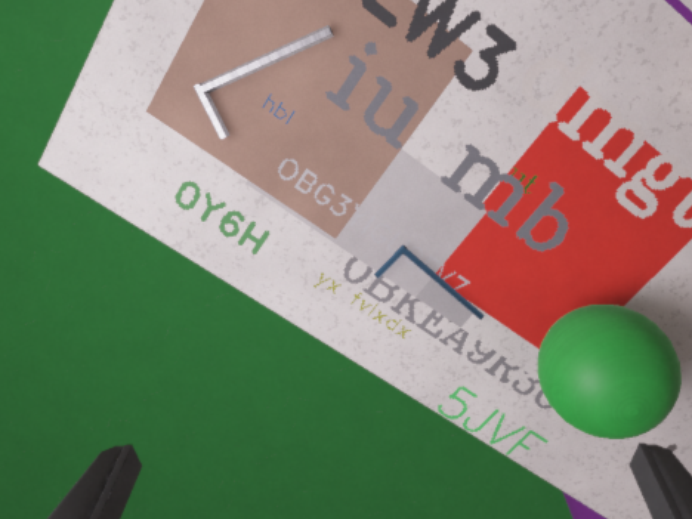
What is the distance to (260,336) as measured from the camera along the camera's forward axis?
42.29 inches

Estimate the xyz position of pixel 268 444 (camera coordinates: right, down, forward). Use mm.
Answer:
(-173, 420, 1179)

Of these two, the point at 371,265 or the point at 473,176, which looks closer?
the point at 473,176

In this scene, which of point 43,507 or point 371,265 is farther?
point 43,507

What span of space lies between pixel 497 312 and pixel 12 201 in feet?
3.42

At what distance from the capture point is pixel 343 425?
44.94 inches

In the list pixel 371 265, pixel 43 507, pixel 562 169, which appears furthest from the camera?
pixel 43 507

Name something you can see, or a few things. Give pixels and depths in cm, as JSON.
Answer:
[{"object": "hex key", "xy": [431, 274], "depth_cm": 24.5}, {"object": "ball", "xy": [609, 371], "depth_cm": 19.9}]

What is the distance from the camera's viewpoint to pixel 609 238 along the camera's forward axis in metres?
0.23

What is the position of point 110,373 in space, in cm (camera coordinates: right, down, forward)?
(-50.4, 24.6, 114.2)

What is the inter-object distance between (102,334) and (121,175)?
971 mm

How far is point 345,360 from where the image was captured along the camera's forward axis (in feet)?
3.54

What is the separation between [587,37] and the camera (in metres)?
0.20

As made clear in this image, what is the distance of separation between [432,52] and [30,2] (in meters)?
0.92

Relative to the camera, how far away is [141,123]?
234mm

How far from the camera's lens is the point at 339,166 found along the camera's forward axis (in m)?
0.23

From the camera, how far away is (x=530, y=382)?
0.27 m

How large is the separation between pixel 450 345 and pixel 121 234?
35.40 inches
